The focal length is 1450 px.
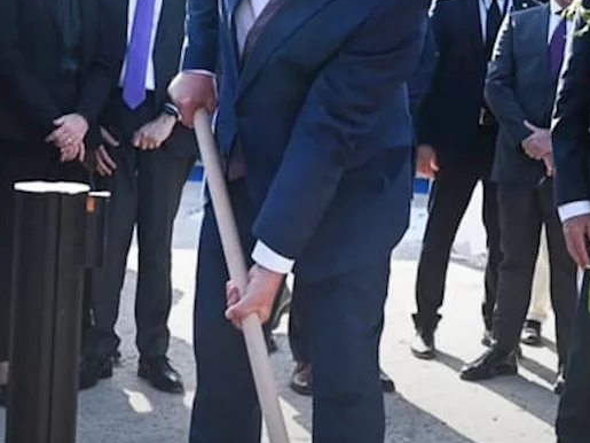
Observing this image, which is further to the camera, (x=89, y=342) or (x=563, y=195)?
(x=89, y=342)

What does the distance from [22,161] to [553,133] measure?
7.61ft

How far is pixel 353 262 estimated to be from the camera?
378cm

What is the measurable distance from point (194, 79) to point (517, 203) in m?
3.06

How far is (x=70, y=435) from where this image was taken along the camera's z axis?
312 centimetres

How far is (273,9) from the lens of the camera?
373cm

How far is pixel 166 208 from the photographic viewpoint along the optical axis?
6476 mm

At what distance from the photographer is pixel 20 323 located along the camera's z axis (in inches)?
119

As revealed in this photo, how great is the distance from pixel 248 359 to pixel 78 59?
2373 millimetres

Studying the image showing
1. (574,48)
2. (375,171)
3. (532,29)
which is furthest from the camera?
(532,29)

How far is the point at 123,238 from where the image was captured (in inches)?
253

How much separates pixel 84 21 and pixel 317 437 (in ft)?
8.99

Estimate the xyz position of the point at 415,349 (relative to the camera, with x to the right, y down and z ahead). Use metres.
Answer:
(0.60, 0.64, 7.24)

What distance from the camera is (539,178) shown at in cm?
684

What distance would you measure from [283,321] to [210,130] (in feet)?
14.3

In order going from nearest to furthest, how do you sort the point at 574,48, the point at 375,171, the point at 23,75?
the point at 375,171, the point at 574,48, the point at 23,75

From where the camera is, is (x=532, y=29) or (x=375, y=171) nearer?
(x=375, y=171)

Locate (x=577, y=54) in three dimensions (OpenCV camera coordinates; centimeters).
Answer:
(88, -52, 449)

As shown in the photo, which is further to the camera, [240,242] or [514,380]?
[514,380]

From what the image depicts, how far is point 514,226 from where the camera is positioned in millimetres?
6865

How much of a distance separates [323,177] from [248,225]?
46 cm

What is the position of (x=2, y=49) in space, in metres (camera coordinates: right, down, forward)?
(-1.16, -0.68, 5.79)

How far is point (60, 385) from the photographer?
3.06 m
